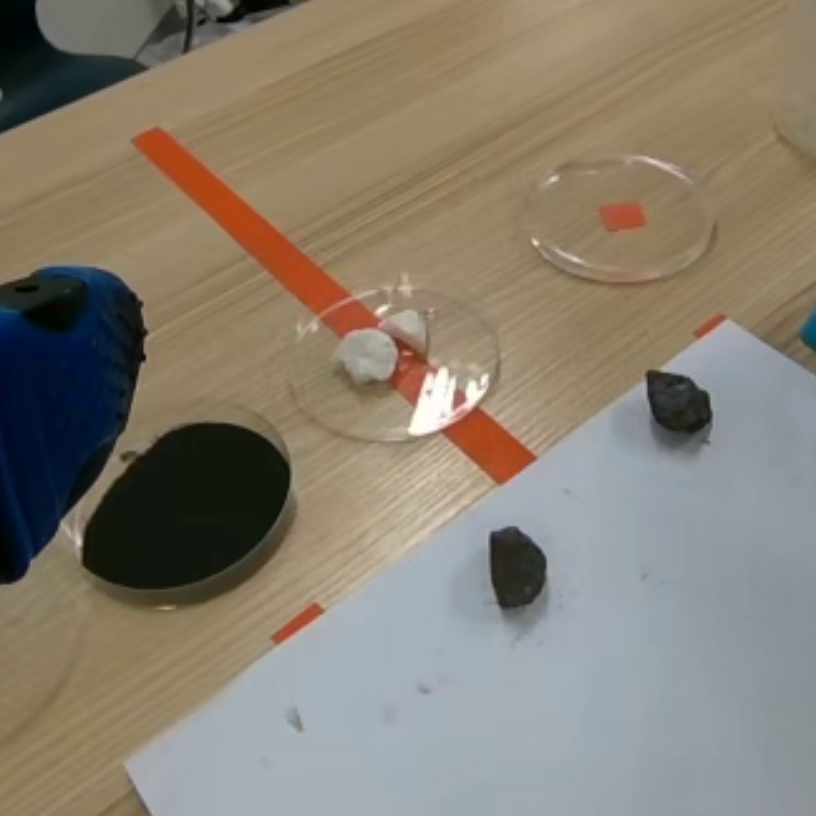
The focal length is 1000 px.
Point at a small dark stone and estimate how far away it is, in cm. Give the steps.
Location: (515, 555)
Opposite edges: (517, 530), (517, 608)
Size in pixels = 608 - 530 = 78 px
True size ≈ 2.6 cm
Distance = focal length × true size / size in pixels = 1000 × 2.6 / 78 = 33.3 cm
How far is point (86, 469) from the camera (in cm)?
10.5
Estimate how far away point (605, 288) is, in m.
0.456
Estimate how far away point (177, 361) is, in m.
0.441
